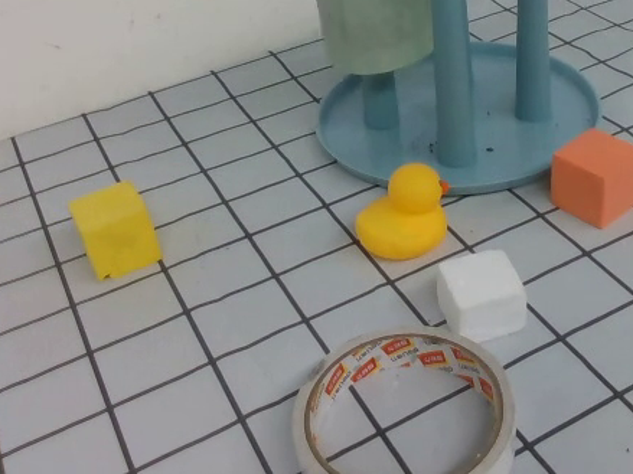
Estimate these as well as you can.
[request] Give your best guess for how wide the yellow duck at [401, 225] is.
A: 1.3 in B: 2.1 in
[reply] B
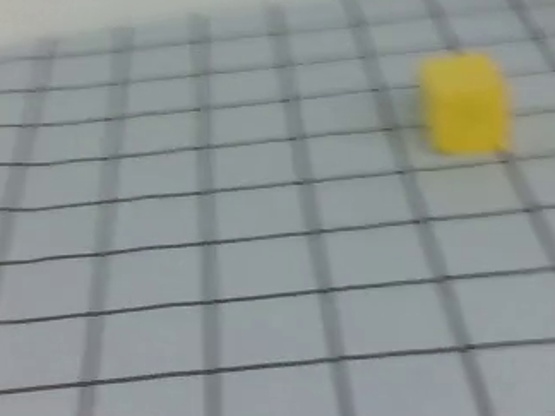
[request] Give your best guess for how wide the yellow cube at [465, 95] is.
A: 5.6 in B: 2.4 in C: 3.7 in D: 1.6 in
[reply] D
